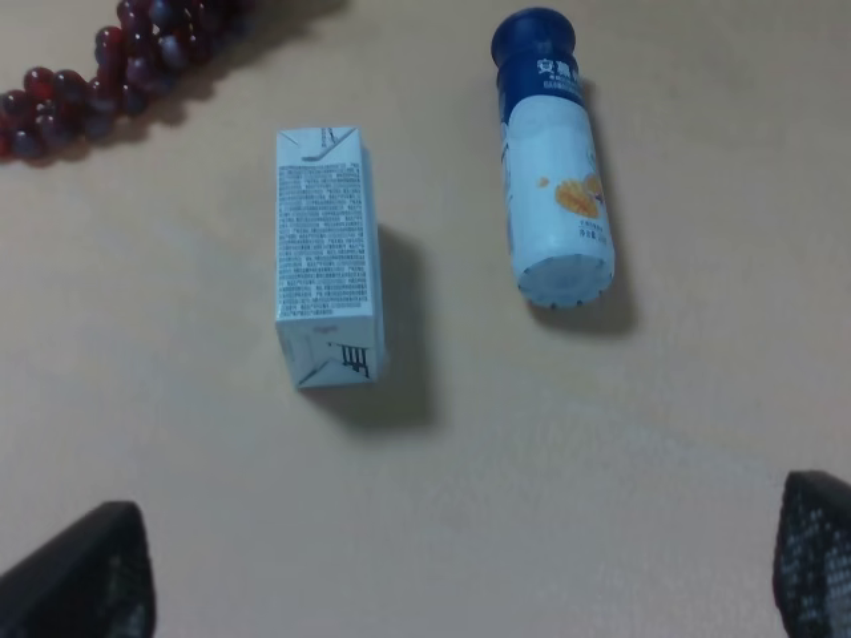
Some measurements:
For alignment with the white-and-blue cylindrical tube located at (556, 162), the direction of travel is right.
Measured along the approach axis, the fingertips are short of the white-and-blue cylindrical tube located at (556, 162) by 30.5 cm.
